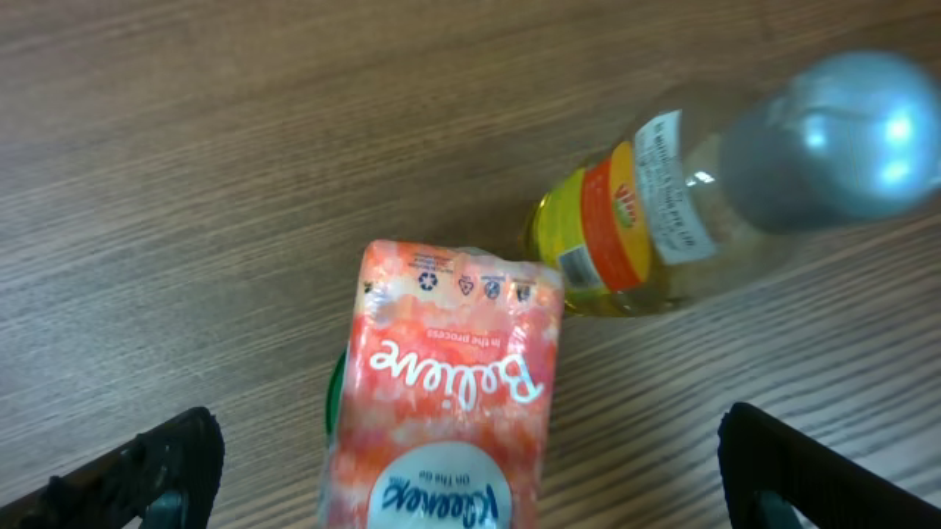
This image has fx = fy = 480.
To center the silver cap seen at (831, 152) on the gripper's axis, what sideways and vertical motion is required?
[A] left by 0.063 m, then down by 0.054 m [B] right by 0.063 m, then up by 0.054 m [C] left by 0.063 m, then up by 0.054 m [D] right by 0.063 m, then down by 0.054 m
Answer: [B] right by 0.063 m, then up by 0.054 m
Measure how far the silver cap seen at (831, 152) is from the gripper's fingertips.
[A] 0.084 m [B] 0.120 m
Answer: [A] 0.084 m
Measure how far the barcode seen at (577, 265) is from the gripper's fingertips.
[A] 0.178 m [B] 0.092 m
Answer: [B] 0.092 m
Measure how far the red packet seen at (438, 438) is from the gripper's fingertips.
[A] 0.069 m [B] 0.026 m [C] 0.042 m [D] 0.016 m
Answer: [B] 0.026 m
